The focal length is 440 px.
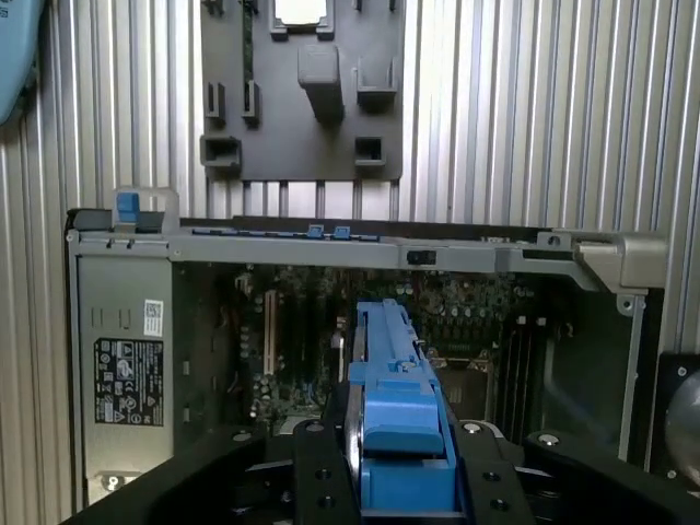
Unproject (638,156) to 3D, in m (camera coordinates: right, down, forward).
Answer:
(0.302, -0.117, 0.448)

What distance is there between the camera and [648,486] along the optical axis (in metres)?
0.088

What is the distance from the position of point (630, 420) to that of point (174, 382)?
34.6 cm

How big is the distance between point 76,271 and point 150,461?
5.86 inches

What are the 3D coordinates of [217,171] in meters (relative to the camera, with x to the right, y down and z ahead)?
(-0.138, -0.102, 0.451)

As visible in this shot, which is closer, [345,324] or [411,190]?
[345,324]

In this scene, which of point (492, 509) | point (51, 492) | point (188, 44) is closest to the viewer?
point (492, 509)

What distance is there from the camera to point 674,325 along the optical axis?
0.468 m

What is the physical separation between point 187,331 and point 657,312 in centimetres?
34.9

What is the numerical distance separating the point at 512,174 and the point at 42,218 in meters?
0.498

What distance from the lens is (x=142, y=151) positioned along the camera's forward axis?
0.448 meters

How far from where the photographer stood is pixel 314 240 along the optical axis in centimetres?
30.5

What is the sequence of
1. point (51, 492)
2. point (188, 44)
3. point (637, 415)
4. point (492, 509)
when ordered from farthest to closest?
point (51, 492) → point (188, 44) → point (637, 415) → point (492, 509)

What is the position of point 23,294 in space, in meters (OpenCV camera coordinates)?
(-0.352, 0.028, 0.463)

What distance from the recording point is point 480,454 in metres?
0.101

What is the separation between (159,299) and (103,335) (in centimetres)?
5.0

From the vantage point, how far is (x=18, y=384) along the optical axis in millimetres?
477

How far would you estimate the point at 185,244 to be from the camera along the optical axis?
0.294 meters

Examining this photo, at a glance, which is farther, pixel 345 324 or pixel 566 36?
pixel 566 36

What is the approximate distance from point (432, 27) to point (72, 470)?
508mm

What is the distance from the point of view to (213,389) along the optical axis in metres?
0.404

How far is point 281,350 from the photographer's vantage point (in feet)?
1.511

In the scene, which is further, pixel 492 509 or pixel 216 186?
pixel 216 186
